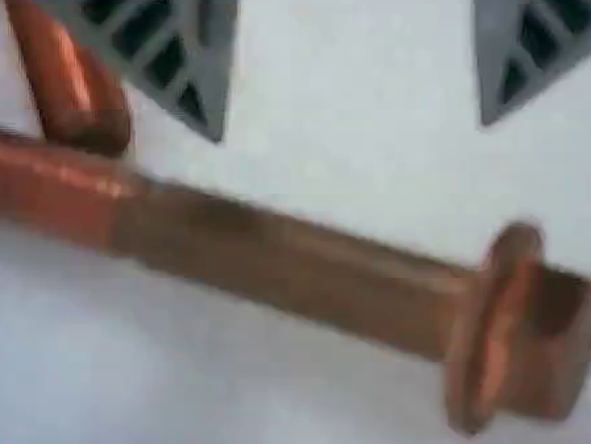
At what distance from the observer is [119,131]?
142 mm

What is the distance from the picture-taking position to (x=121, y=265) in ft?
0.520

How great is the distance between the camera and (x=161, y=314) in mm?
167

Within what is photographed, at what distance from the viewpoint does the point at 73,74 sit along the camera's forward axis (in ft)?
0.440

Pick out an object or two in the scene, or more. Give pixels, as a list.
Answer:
- bolt (265, 256)
